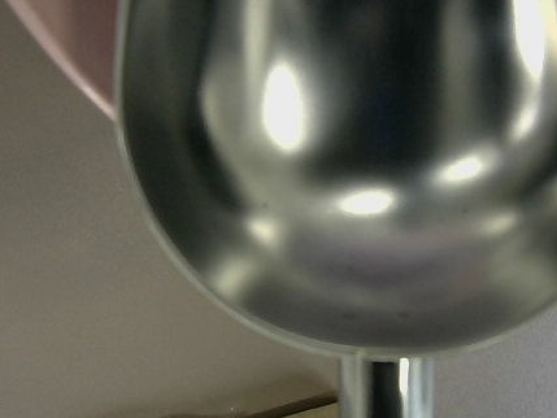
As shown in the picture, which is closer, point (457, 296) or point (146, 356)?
point (457, 296)

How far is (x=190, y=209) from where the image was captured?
10.8cm

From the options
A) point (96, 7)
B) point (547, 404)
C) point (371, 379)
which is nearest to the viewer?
point (371, 379)

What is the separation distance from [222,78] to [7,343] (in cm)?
23.9

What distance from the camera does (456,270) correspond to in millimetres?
105

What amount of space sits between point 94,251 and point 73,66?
0.496ft

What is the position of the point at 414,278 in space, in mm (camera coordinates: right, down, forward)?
(24, 12, 106)

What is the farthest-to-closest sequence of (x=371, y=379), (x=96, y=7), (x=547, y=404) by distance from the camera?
(x=547, y=404), (x=96, y=7), (x=371, y=379)

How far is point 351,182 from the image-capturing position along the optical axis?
0.370ft

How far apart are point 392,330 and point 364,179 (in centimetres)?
2.9

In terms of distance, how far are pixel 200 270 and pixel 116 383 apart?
227 mm

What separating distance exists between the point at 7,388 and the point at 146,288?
10.7 centimetres

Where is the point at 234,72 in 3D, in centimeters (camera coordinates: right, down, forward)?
(-0.8, -2.6, 11.5)

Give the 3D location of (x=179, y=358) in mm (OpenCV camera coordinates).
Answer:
(-47, 73, 294)

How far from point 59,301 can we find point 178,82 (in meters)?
0.20

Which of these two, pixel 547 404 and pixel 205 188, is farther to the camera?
pixel 547 404

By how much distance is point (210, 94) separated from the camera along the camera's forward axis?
0.373ft

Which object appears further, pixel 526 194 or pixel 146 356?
pixel 146 356

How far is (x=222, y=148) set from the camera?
0.11m

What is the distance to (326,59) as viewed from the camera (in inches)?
4.54

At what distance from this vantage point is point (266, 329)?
10.4 centimetres

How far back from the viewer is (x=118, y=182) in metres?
0.25

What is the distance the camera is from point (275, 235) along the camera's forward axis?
0.11 meters
